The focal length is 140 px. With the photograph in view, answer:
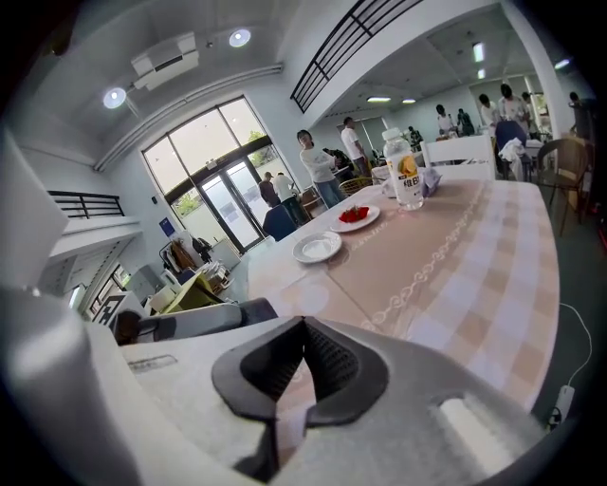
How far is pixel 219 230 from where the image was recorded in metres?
3.695

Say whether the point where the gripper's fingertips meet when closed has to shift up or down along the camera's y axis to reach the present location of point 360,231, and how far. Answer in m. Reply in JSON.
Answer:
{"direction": "up", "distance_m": 0.082}

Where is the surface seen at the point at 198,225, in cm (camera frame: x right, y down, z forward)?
(-294.8, -48.6, 346.0)

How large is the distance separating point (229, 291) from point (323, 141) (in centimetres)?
493.0

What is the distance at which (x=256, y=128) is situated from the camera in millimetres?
3470

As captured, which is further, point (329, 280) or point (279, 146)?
point (279, 146)

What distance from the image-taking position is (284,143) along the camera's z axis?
3693 millimetres

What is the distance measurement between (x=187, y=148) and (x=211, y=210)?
1.938 meters

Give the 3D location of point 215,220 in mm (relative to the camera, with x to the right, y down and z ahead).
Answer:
(-2483, -621, 3623)

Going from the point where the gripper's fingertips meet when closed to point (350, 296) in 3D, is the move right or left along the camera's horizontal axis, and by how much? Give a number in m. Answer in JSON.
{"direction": "right", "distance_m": 0.075}

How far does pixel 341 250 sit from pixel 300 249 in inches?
5.21

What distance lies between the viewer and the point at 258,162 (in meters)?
3.763

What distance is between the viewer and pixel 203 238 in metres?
3.556

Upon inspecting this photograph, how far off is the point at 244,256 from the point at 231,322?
159.36 inches

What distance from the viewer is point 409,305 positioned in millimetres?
139

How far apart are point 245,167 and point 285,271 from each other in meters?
4.311

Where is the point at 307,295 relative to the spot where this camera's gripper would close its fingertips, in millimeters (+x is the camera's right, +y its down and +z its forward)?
(13, 40, 137)

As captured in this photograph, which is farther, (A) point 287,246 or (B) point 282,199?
(B) point 282,199

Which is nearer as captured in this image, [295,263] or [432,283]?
[432,283]

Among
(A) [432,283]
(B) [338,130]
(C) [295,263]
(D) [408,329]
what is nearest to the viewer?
(D) [408,329]

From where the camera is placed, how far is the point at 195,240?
304.5 cm

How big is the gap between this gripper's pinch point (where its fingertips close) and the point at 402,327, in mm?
120

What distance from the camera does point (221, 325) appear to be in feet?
0.312

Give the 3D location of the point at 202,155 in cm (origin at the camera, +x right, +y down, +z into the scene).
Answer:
(-281.1, -242.2, 309.9)

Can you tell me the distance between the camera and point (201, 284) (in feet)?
3.946

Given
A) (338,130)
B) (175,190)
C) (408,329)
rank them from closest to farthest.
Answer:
(408,329)
(175,190)
(338,130)

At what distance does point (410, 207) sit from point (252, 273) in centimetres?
48.4
